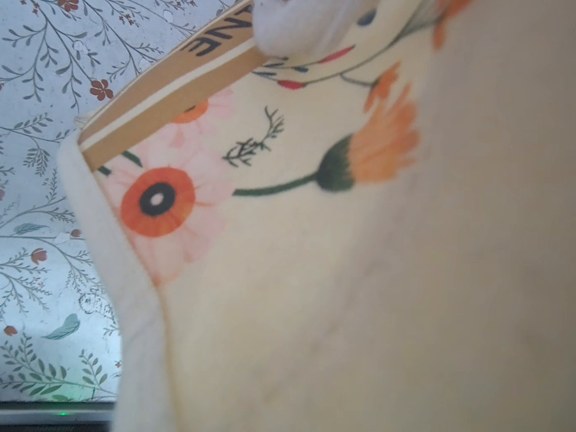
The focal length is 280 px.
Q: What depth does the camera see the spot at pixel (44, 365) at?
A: Approximately 20.0 cm.
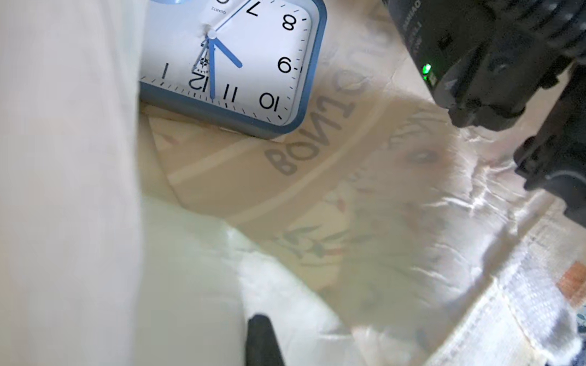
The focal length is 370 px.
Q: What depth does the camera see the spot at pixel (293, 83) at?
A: Approximately 20.6 cm.
